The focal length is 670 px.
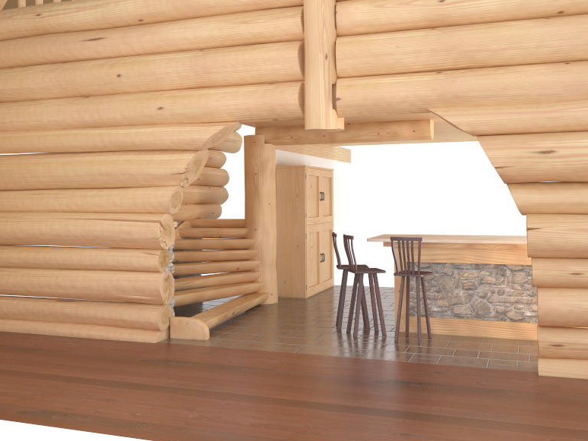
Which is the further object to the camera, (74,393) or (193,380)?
(193,380)

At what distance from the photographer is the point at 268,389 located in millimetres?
6408

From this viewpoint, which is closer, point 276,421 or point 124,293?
point 276,421

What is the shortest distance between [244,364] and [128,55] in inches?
169

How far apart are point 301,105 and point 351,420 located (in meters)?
3.76

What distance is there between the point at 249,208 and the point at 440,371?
5.37 meters

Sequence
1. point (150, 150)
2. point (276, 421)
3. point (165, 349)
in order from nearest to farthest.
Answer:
point (276, 421) → point (165, 349) → point (150, 150)

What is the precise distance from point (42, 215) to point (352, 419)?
5507mm

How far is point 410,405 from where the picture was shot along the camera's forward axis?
19.4 feet

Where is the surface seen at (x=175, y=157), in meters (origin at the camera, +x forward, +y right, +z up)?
(8.47, -1.49, 0.80)

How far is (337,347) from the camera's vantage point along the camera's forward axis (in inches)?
324

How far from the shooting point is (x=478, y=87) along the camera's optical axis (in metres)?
7.11

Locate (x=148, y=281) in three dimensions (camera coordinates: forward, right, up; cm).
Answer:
(846, -183, -77)

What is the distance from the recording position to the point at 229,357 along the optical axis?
302 inches

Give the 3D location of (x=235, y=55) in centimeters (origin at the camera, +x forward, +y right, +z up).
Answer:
(801, -71, 198)

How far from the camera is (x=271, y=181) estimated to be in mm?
11646

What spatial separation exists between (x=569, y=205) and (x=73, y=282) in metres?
6.12

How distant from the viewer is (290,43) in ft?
25.7

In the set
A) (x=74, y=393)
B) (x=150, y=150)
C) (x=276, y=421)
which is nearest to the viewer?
(x=276, y=421)

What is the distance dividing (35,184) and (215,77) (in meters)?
3.06

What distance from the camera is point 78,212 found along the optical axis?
8.97m

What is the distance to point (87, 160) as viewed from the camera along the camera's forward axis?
29.0 feet

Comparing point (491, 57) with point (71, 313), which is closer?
point (491, 57)
